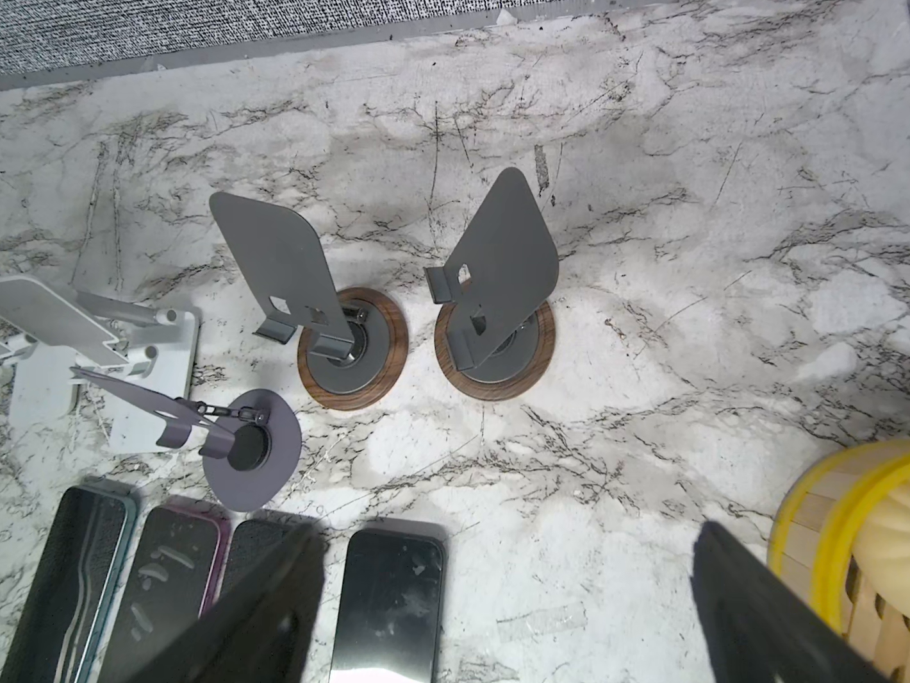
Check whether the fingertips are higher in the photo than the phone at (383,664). Yes.
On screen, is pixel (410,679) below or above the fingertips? In the 2D image, pixel (410,679) is below the fingertips.
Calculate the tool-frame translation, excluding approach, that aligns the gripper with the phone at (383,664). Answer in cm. It's 8.4 cm to the left and 23.8 cm down in the gripper's frame.
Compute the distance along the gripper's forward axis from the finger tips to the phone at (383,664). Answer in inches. Approximately 3.8 in.
